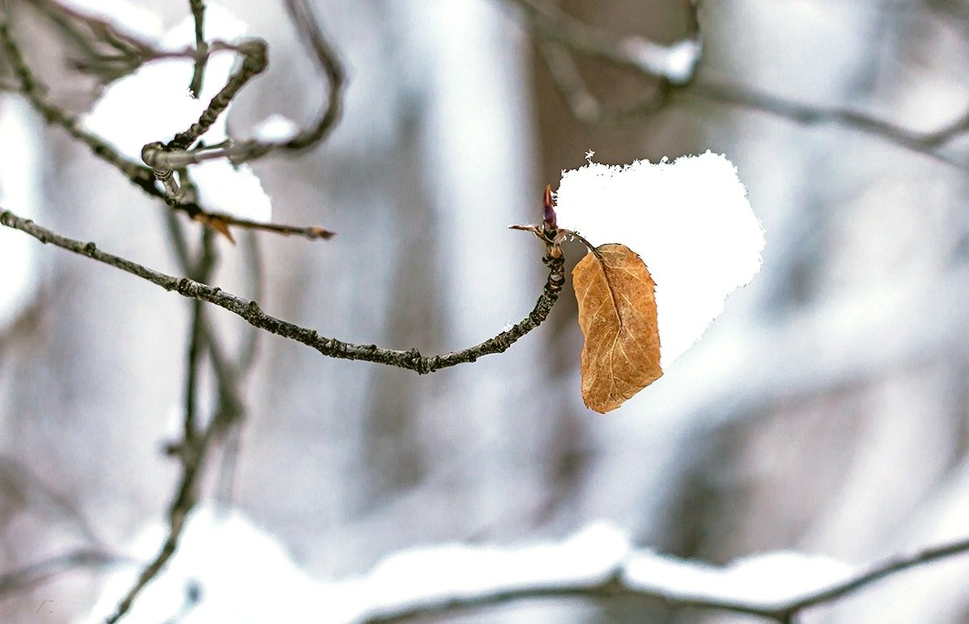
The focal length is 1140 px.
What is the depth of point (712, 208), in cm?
30.8
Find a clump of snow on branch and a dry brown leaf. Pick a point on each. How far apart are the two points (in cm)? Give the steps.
Clump of snow on branch: at (672, 233), depth ≈ 31.2 cm
Dry brown leaf: at (616, 325), depth ≈ 29.9 cm
Difference across the image ≈ 3.0 cm
Depth difference = 31.2 − 29.9 = 1.3 cm
Distance = √(difference across the image² + depth difference²) = √(3.0² + 1.3²) = 3.3 cm
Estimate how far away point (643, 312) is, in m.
0.295
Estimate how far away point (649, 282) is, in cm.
29.9
